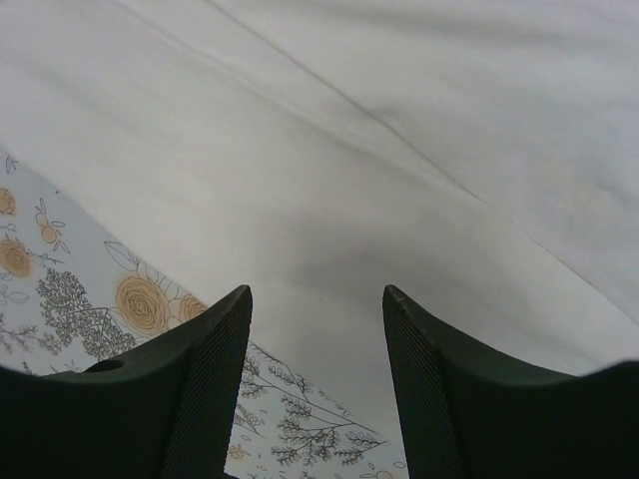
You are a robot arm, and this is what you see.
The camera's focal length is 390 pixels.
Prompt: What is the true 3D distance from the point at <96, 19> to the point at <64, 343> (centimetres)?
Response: 21.0 cm.

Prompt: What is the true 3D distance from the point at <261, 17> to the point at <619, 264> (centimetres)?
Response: 17.7 cm.

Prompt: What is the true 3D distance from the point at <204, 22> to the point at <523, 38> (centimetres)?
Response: 13.3 cm.

